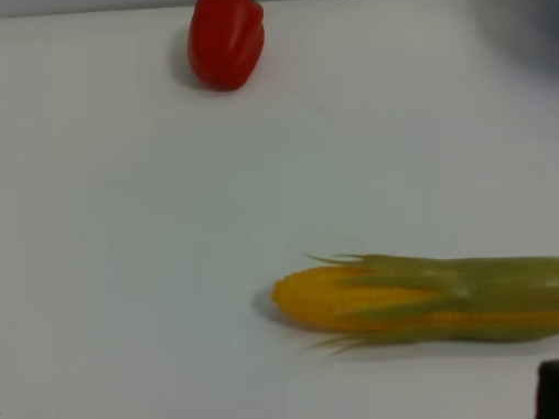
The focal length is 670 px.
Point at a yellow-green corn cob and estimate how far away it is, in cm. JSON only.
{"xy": [375, 299], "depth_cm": 32.4}
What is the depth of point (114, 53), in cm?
52.4
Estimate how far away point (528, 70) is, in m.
0.48
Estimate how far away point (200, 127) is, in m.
0.46
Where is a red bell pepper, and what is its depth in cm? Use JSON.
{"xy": [225, 42], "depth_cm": 45.9}
